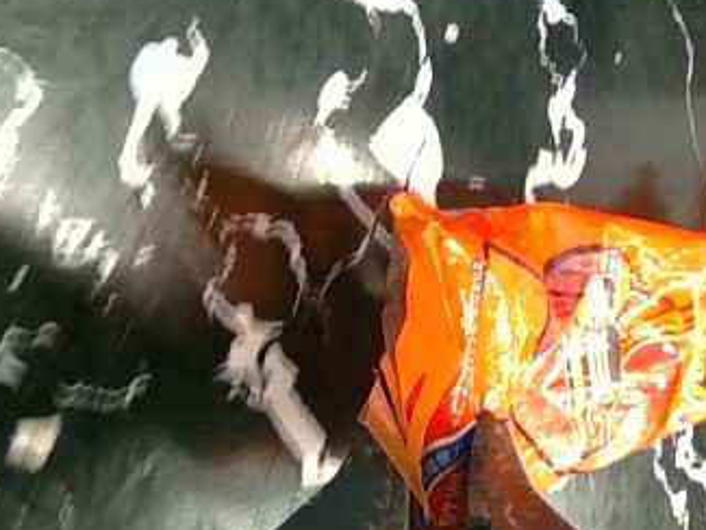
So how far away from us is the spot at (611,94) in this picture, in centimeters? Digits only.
19.0
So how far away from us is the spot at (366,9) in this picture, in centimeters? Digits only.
14.8
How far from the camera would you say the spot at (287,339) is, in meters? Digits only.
0.152
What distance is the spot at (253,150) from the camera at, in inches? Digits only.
5.5
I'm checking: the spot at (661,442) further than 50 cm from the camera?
no
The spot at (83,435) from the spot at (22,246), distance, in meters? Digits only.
0.031
